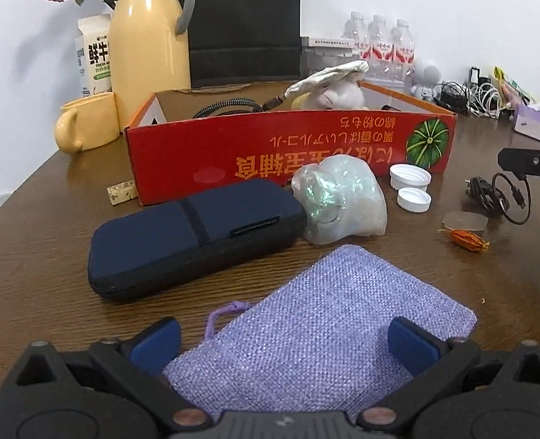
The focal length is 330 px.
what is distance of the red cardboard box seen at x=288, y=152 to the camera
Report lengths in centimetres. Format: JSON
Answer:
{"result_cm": 27.7}
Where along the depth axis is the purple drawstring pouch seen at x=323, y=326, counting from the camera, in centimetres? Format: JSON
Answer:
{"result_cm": 14.5}
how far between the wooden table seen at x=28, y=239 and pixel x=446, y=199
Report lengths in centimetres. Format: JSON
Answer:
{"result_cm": 39.7}
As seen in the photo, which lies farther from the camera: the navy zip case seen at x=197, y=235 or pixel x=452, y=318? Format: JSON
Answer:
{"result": "navy zip case seen at x=197, y=235"}
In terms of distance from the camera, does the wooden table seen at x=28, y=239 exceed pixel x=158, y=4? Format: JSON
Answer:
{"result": false}
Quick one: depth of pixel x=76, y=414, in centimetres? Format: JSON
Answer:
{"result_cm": 5.0}
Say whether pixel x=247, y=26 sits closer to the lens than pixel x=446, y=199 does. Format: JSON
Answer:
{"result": false}
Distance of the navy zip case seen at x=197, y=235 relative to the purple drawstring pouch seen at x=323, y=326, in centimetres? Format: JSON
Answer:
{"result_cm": 8.5}
